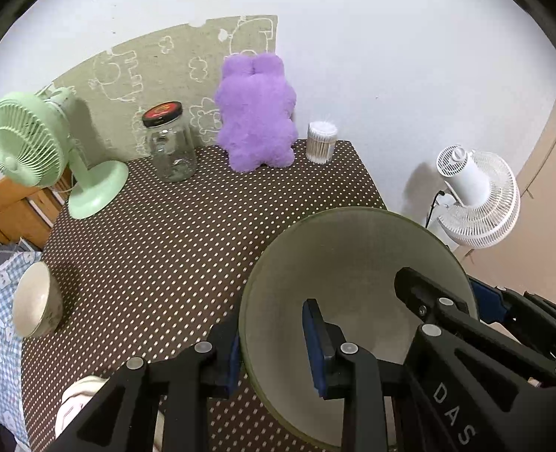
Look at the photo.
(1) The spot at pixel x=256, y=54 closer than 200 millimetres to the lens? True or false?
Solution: False
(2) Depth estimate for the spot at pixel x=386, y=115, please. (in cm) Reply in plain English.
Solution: From where the picture was taken, the spot at pixel x=386, y=115 is about 45.3 centimetres away.
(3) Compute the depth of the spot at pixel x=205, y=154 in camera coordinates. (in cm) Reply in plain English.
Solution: The spot at pixel x=205, y=154 has a depth from the camera of 44.7 centimetres.
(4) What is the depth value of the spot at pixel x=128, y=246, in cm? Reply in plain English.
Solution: In this image, the depth of the spot at pixel x=128, y=246 is roughly 30.8 centimetres.
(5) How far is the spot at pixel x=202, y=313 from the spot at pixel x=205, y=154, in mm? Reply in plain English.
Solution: A straight line from the spot at pixel x=202, y=313 to the spot at pixel x=205, y=154 would be 328 millimetres long.
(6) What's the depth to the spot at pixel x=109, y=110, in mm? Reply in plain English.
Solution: In camera coordinates, the spot at pixel x=109, y=110 has a depth of 345 millimetres.
